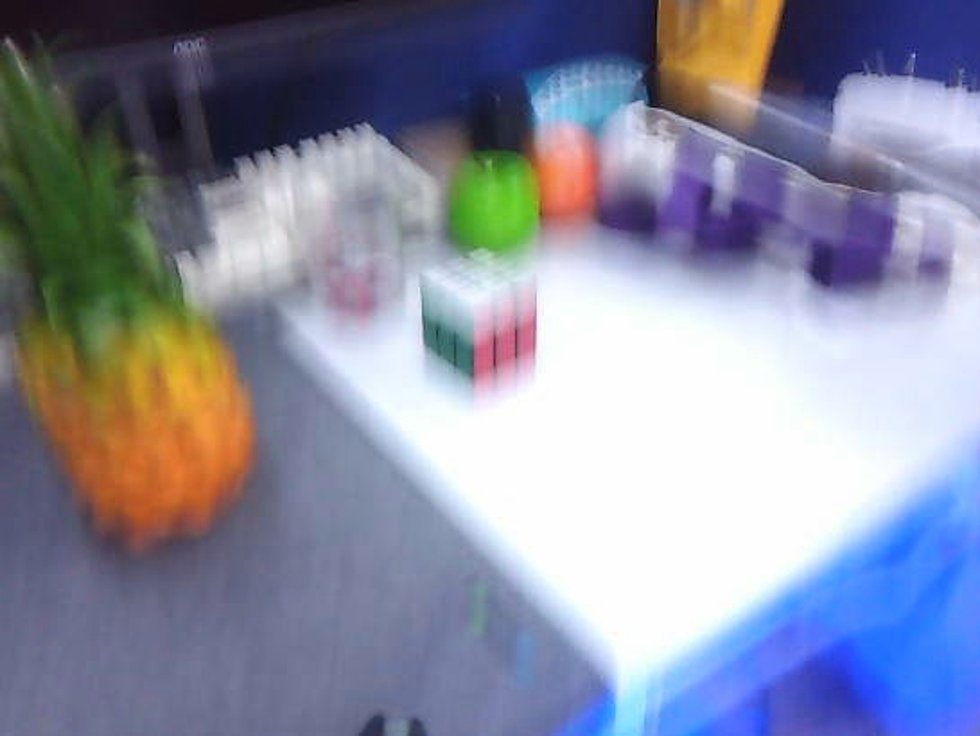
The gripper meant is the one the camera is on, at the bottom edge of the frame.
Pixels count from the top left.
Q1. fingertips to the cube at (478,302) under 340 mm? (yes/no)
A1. No.

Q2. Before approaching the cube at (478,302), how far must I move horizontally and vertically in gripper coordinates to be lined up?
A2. 7 mm right, then 113 mm down.

